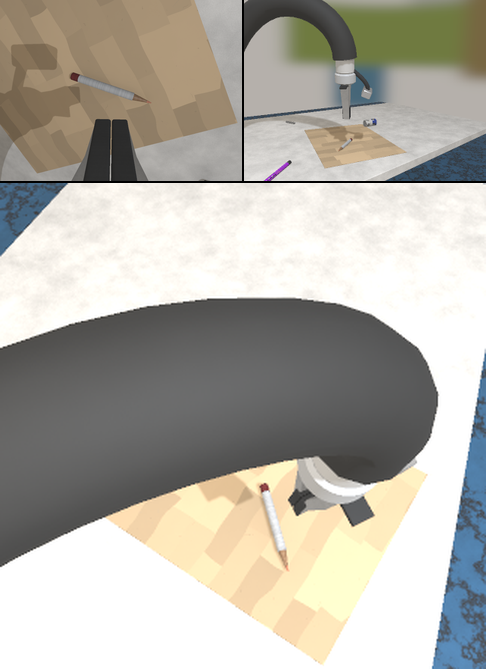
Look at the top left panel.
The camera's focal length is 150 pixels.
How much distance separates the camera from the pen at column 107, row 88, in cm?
19.7 centimetres
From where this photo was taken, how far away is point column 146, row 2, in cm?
16.5 centimetres
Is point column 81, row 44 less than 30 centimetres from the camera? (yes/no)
Yes
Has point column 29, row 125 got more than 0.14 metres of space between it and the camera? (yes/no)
Yes
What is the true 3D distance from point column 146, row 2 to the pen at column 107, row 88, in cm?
11.0 centimetres
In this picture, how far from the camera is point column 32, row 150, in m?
0.284 metres
